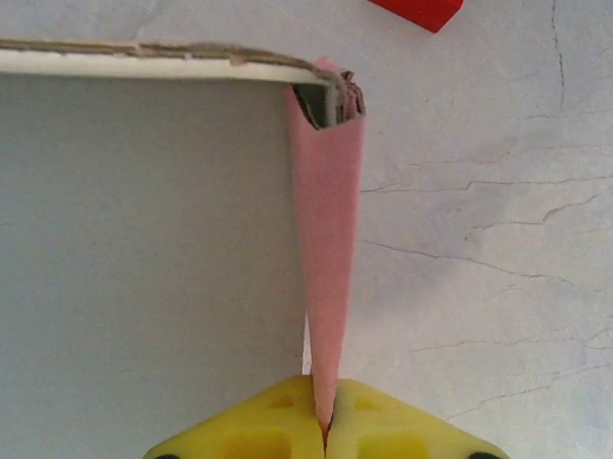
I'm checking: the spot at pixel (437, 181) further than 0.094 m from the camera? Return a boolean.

True

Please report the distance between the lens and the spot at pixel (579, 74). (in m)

Around 0.187 m.

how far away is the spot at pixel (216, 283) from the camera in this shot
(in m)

About 0.152 m.

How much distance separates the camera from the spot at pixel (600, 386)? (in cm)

Around 18.0 cm.

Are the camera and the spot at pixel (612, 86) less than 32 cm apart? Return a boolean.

True

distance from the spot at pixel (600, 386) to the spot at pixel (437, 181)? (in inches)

About 4.2 in apart.

